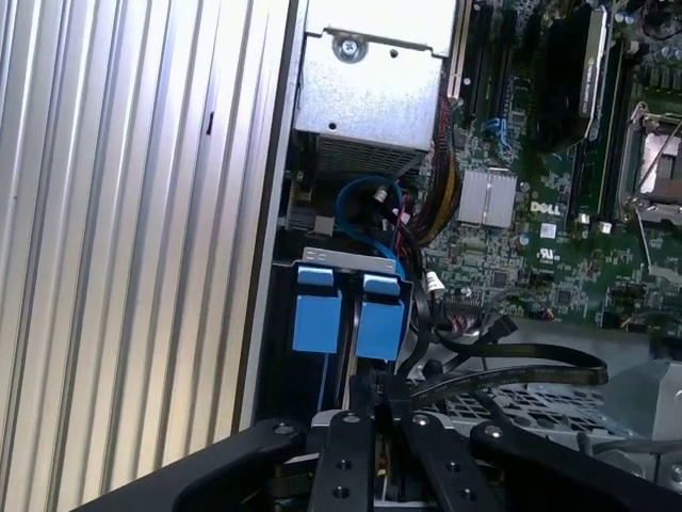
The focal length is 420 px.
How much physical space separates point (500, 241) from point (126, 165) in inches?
12.13

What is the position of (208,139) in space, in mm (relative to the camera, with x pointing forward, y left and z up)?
(342, 109, 99)

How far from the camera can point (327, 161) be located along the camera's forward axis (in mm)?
233

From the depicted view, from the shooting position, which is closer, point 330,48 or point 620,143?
point 330,48

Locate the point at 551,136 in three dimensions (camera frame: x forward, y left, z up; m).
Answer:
(0.297, -0.149, 0.088)

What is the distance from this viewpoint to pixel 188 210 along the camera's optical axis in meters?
0.341

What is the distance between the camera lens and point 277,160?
17.9 centimetres

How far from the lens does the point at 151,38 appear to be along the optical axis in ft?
1.101

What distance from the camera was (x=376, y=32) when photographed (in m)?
0.184

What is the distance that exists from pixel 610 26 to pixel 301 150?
0.225m

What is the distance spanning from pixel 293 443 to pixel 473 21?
1.120ft

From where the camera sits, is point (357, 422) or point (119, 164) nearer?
point (357, 422)

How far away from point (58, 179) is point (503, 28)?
0.375 meters

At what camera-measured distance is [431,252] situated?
1.110 ft

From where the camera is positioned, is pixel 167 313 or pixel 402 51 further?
pixel 167 313

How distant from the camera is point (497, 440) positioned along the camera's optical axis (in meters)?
0.107

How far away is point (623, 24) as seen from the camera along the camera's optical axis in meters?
0.337

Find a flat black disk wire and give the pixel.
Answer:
[510, 374]
